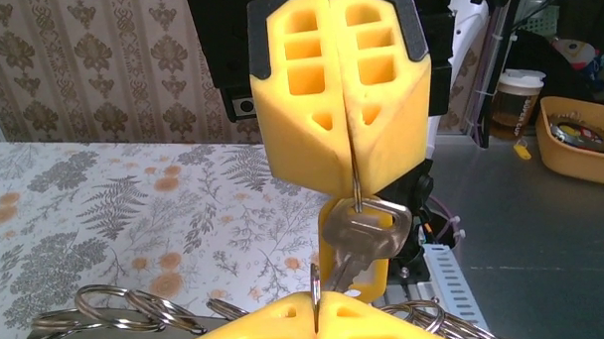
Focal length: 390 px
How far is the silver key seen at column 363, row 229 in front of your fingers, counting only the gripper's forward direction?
19 mm
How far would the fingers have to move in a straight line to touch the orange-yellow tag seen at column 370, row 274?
29 mm
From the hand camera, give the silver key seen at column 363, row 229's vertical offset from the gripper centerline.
Up: 11 mm
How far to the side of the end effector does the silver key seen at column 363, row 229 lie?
Right: 13 mm
